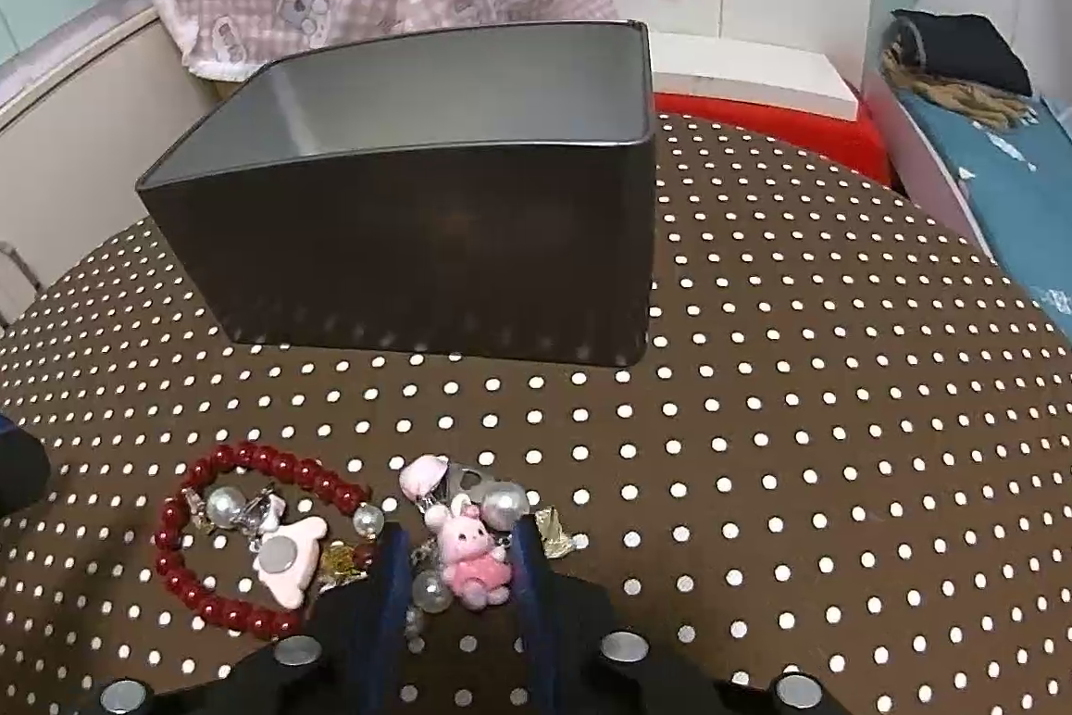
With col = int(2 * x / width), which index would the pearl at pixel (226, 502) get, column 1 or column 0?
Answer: column 0
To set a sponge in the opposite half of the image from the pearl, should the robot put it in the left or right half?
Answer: right
